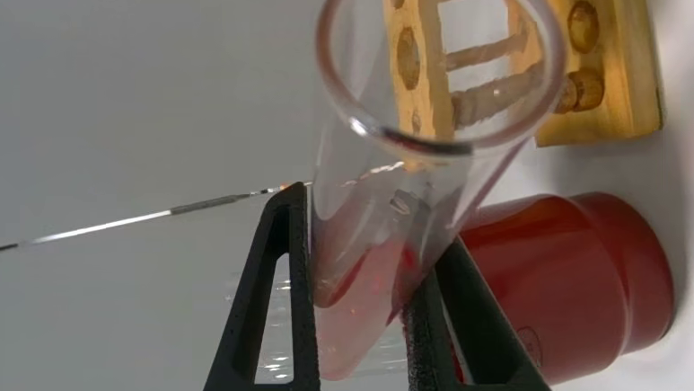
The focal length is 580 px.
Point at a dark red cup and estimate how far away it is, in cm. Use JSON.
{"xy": [568, 255], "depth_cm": 21.8}
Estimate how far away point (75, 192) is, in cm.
39.8
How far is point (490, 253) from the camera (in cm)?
21.6
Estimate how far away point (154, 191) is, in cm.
40.5
